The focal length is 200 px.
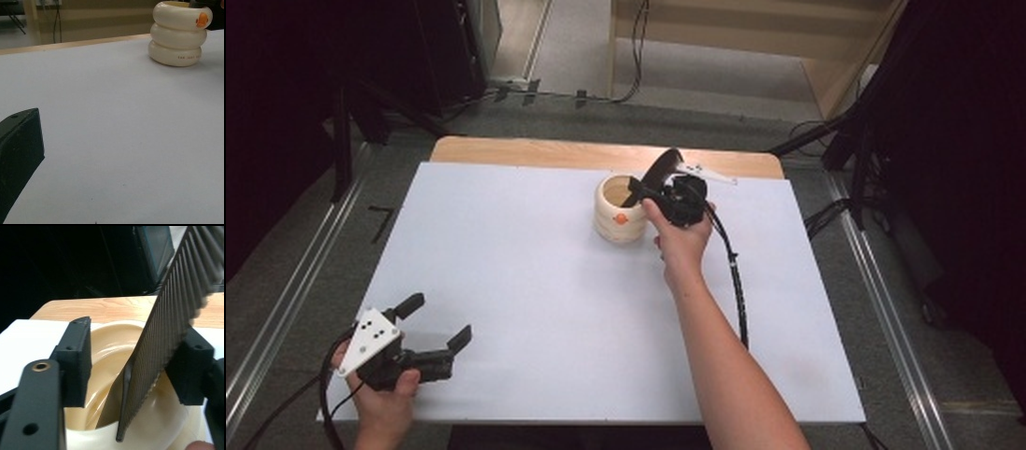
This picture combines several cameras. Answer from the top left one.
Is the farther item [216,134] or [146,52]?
[146,52]

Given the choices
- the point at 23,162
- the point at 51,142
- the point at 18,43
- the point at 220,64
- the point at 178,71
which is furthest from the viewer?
the point at 18,43

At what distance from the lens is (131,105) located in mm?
263

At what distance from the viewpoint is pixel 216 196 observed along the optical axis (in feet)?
0.520

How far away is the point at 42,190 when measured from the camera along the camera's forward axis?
0.523 feet

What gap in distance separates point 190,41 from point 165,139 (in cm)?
20.9

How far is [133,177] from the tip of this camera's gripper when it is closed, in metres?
0.081

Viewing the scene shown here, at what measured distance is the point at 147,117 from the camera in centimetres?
24.3

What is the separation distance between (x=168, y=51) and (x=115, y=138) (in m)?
0.221

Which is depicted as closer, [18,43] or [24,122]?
[24,122]

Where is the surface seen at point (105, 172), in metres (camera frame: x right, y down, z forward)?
(-0.005, 0.052, 0.175)

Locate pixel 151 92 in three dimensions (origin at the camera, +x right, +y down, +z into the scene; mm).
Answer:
(57, -28, 291)

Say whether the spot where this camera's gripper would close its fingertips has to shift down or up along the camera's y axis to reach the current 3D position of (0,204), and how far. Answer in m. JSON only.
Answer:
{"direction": "down", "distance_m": 0.027}

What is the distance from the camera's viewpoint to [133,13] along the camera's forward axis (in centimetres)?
162.1

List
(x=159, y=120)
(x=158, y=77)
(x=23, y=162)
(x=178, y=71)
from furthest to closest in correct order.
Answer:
(x=178, y=71) > (x=158, y=77) > (x=159, y=120) > (x=23, y=162)

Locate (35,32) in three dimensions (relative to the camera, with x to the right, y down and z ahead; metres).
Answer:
(-0.567, -0.596, 1.532)

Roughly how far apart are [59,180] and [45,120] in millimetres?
84

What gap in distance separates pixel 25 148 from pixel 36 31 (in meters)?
1.629

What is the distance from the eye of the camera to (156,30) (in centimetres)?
35.6

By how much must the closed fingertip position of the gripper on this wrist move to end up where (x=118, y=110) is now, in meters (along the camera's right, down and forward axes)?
(-0.007, -0.004, 0.140)

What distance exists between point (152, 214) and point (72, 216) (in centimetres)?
5.8

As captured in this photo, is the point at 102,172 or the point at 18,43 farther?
the point at 18,43

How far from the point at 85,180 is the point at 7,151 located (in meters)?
0.110

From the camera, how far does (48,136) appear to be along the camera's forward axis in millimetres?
209

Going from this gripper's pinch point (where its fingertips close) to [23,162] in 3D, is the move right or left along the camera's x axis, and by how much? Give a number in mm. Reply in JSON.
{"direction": "left", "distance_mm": 48}

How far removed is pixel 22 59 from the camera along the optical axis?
373mm

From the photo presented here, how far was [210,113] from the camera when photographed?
9.98 inches
